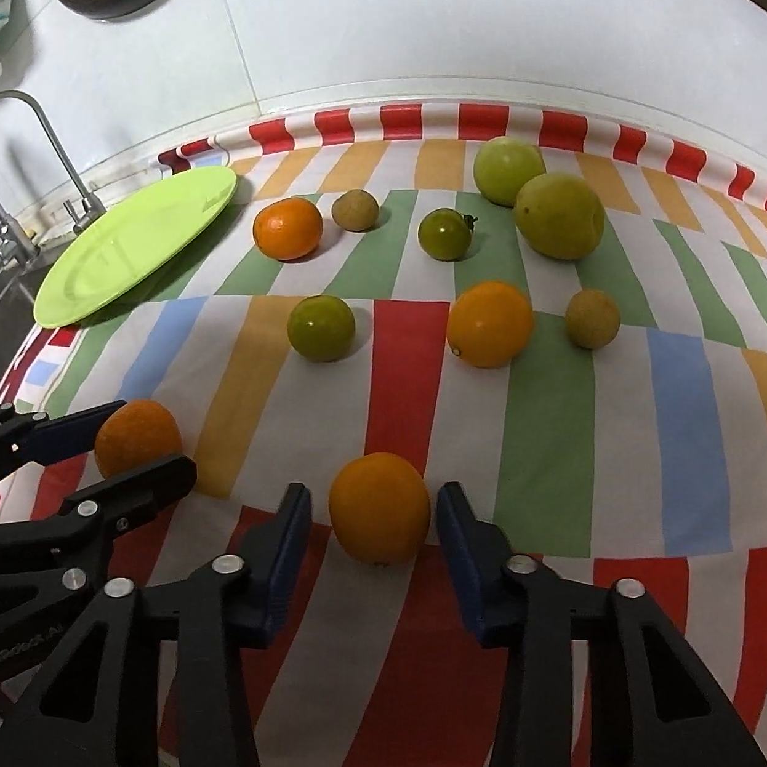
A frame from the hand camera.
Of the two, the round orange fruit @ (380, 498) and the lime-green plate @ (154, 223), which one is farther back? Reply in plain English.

Between the round orange fruit @ (380, 498) and the lime-green plate @ (154, 223), the greater distance from the camera belongs to the lime-green plate.

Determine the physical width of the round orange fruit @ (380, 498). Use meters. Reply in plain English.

From the image, the width of the round orange fruit @ (380, 498) is estimated at 0.030 m.

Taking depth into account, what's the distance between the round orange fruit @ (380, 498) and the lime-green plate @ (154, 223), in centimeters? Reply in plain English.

The distance from the round orange fruit @ (380, 498) to the lime-green plate @ (154, 223) is 33.1 cm.

